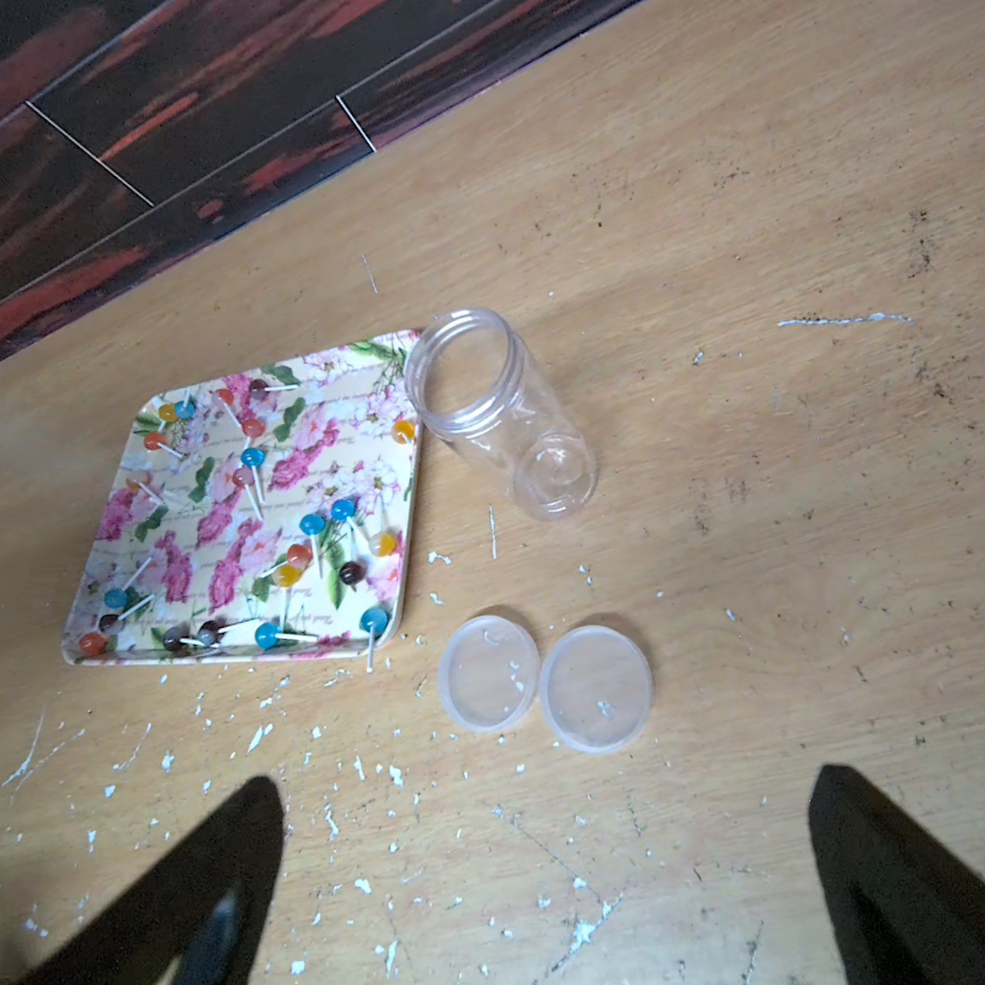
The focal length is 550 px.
If objects in the photo were listed from top to bottom, which of the jar or the translucent lid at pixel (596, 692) would come later?
the translucent lid
If you pull the flower-print tray at pixel (185, 535) toward the centre of the photo, on which side of it are you, right or left?
right
If the image centre were the origin and the x-axis pointed left, would the flower-print tray at pixel (185, 535)'s x value be negative or positive?
positive
